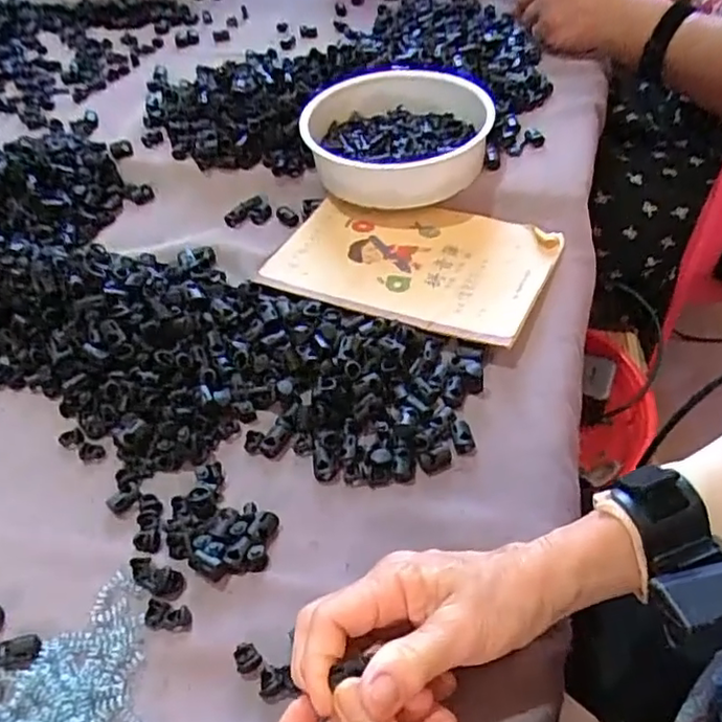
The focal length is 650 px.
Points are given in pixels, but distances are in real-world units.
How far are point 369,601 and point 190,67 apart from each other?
69.0 centimetres

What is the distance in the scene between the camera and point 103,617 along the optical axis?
1.138 ft

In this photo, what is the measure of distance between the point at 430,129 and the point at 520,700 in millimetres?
493

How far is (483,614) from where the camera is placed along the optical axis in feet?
0.873

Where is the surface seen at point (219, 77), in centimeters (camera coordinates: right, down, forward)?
(-13.1, -26.5, 67.2)

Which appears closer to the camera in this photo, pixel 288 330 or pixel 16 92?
pixel 288 330

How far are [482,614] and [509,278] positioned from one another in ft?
0.975

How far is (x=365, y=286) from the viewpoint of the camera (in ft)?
1.676

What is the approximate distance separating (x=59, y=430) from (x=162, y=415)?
0.259 feet

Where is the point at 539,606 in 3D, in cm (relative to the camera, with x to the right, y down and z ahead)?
(8.0, 11.0, 27.3)

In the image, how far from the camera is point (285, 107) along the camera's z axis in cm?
64.2

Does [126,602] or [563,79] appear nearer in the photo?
[126,602]

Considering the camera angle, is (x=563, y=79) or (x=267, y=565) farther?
(x=563, y=79)

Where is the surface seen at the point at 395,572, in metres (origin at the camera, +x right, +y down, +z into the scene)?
(0.016, 0.096, 0.283)

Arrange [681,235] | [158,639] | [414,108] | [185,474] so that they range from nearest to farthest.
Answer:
[158,639], [185,474], [414,108], [681,235]

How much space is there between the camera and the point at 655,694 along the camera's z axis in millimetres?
431

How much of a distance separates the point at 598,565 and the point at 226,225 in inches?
17.46

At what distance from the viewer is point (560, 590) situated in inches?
11.03

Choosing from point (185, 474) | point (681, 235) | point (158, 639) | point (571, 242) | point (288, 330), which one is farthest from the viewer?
point (681, 235)

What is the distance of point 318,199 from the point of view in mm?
608

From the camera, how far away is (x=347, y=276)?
519 millimetres

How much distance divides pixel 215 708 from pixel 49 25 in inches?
33.95

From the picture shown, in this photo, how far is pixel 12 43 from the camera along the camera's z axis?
83.4 cm
